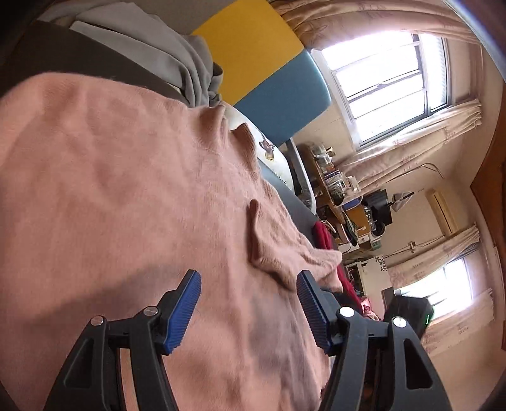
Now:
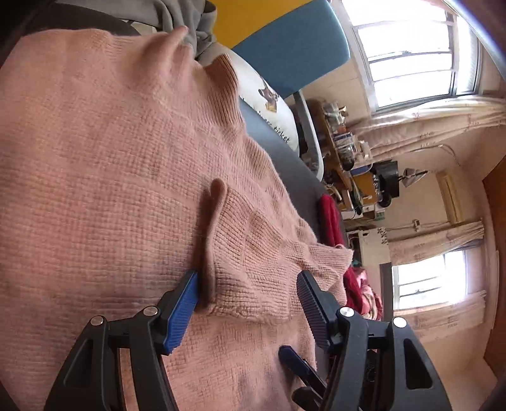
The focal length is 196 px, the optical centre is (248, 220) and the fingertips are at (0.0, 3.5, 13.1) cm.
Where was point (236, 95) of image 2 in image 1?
[255, 151]
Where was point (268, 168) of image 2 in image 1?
[276, 197]
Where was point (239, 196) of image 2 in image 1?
[265, 211]
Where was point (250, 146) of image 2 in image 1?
[264, 183]
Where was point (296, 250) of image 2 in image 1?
[298, 255]
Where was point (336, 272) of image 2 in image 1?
[331, 266]
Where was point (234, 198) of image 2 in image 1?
[263, 211]
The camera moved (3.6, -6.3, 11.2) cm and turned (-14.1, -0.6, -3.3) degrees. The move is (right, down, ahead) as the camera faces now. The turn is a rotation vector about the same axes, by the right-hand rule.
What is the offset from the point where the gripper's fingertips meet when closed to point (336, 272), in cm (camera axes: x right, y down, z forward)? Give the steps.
In image 1: (331, 266)
Lens distortion: significant, but it mostly cancels in the depth
Without the rotation = (331, 266) rotated by (14.1, 0.6, 3.3) degrees = (330, 222)
Shift in y = 222 - 272 = -50 px
Pixels from centre = 222 - 220 = 2 px
Depth = (focal length × move down - pixels from centre × move ahead) / shift = (196 × (-6.3) - 2 × 11.2) / (-50) = (-1234.8 - 22.4) / (-50) = -1257.2 / (-50) = 25.1 cm
Right of the camera ≈ 12.6 cm
Down from the camera ≈ 7.2 cm
Offset = (right, down, depth) - fingertips = (12.6, 7.2, 25.1) - (0.0, 3.5, 13.1) = (12.6, 3.7, 12.0) cm
Is that point where the fingertips would close? no
